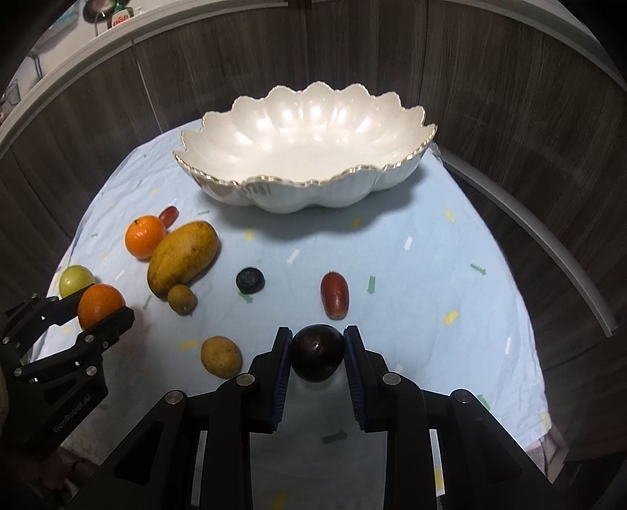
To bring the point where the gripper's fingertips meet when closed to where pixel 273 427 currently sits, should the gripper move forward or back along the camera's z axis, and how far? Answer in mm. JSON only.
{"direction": "back", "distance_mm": 69}

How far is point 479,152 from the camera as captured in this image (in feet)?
1.032

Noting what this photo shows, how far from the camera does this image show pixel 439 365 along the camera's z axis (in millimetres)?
134

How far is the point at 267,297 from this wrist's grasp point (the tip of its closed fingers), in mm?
60

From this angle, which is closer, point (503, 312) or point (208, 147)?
point (503, 312)

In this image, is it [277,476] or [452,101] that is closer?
[277,476]

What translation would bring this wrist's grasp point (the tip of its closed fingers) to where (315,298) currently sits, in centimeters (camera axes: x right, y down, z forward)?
(-0.2, -1.6, 4.2)

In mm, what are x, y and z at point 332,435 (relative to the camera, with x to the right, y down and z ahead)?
(9, 95, 115)

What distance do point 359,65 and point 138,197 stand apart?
519 millimetres

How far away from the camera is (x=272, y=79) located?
0.502 m

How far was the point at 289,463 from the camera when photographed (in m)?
0.106

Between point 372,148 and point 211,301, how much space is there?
25.1 cm

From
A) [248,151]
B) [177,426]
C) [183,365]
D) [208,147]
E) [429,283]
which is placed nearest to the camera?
[177,426]

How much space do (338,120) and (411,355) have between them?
12.59 inches

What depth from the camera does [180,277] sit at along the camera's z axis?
16.9 cm

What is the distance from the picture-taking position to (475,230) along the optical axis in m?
0.193

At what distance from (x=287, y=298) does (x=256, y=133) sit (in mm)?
262

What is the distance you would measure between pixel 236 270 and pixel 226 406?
142mm

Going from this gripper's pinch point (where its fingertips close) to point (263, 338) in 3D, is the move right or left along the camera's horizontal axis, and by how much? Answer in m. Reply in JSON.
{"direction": "left", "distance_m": 0.037}

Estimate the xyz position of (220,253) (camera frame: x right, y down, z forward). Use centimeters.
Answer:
(-8.5, -1.5, 20.1)

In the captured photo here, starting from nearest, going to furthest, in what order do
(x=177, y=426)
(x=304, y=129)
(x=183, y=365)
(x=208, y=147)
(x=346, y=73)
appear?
(x=177, y=426) < (x=183, y=365) < (x=208, y=147) < (x=304, y=129) < (x=346, y=73)

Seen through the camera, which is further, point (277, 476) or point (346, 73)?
point (346, 73)

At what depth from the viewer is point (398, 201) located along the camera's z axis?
0.222 metres

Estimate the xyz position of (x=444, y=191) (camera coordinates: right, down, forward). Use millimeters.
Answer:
(138, -85, 226)

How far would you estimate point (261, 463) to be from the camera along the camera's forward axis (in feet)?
0.346

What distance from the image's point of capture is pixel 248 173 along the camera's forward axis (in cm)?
25.6

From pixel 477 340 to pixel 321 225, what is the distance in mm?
159
